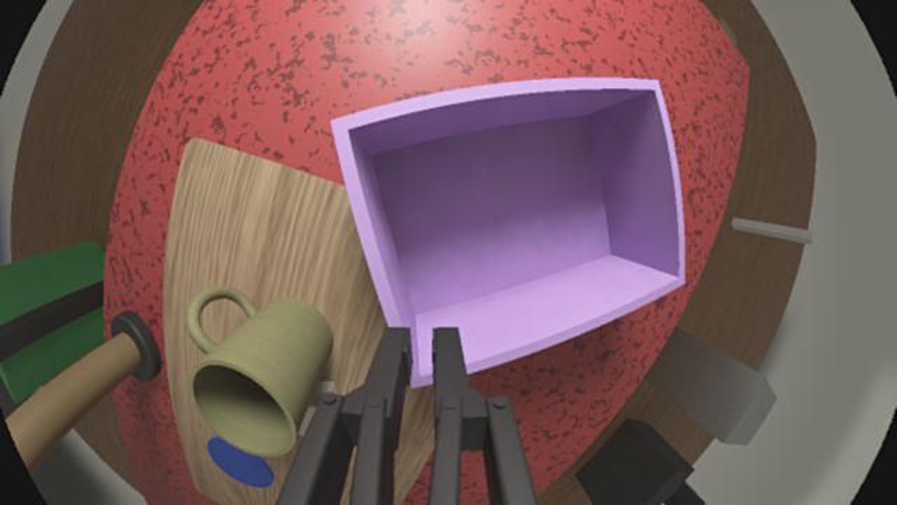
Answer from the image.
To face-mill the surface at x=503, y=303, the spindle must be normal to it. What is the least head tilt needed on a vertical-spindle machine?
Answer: 90 degrees.
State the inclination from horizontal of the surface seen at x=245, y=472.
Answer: 0 degrees.
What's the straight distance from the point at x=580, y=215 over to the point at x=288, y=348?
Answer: 24.9 cm.
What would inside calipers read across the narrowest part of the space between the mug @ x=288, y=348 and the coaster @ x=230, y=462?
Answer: 16.2 cm.
